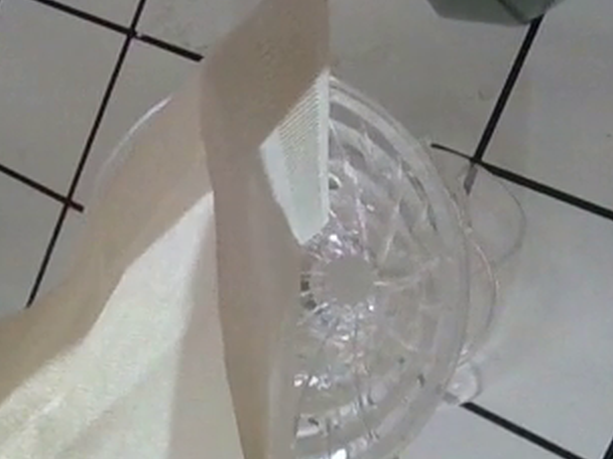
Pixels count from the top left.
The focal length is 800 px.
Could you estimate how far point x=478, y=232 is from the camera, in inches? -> 14.2 inches.
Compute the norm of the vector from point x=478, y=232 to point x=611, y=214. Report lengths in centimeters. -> 5.5 centimeters.
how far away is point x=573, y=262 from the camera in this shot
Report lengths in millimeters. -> 347 millimeters.
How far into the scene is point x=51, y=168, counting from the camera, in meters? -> 0.445 meters.
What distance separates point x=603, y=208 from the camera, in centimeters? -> 34.4 centimeters.
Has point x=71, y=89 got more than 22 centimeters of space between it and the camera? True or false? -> True.
